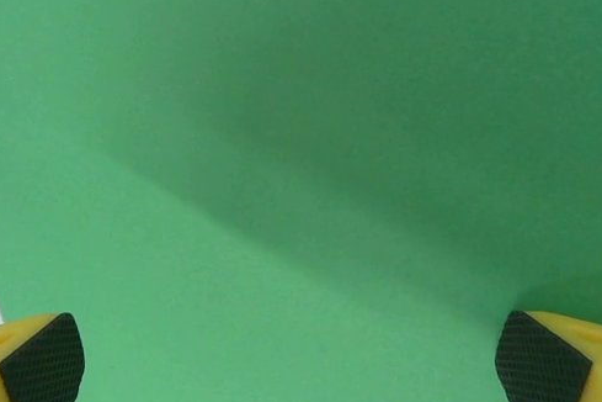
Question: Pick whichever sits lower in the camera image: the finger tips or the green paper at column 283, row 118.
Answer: the finger tips

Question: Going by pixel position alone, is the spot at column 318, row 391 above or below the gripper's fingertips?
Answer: below

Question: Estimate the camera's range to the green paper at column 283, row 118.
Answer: 10.6 cm

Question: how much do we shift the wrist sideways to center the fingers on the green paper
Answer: left: 0.2 cm

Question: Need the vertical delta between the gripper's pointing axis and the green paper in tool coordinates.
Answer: up: 3.3 cm

